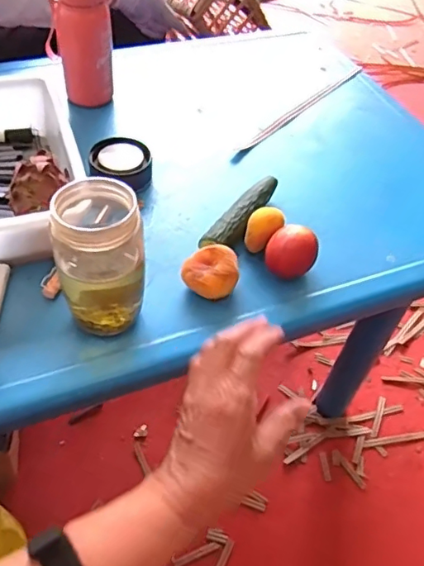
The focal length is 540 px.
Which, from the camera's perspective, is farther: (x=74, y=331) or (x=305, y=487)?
(x=305, y=487)

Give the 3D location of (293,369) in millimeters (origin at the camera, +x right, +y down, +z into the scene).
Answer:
(164, 173, 1088)

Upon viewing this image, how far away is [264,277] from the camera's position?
0.58 meters

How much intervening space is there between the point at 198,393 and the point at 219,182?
346 mm

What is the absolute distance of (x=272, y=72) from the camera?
859 mm

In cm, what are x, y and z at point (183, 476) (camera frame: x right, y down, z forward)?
(-2.0, 13.9, 39.0)

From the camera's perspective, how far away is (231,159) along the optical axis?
0.72 meters

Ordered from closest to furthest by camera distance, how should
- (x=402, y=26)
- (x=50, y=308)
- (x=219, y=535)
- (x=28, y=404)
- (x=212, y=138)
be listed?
(x=28, y=404) < (x=50, y=308) < (x=212, y=138) < (x=219, y=535) < (x=402, y=26)

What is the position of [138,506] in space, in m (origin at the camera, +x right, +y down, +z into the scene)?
(-0.051, 0.155, 0.378)

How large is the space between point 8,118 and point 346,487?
80.0 cm

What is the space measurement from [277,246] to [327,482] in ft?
1.88

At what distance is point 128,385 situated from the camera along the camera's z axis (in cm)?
50.4

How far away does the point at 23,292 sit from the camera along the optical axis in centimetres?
53.3

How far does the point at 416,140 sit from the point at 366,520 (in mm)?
623

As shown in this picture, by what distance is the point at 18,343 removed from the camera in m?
0.50

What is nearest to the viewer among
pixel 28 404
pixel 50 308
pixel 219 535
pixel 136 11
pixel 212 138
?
pixel 28 404

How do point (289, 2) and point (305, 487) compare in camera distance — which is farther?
point (289, 2)

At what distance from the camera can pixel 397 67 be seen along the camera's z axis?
1.89m

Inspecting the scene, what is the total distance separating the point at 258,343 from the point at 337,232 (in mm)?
278

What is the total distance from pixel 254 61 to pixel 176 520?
730 millimetres

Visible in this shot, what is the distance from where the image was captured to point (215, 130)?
2.470 ft

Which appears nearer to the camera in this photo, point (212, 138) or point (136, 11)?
point (212, 138)

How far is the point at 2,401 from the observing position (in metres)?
0.47
